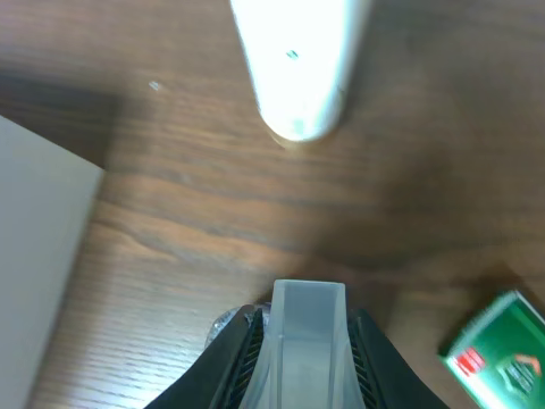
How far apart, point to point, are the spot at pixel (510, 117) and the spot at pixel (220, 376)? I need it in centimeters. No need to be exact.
26cm.
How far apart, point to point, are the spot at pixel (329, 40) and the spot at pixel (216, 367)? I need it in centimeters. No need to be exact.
11cm.
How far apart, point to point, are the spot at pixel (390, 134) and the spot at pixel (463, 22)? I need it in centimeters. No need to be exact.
10cm.
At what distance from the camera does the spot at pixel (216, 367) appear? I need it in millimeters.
68mm.
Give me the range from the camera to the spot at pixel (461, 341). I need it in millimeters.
194mm.
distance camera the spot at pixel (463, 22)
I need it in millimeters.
252mm.
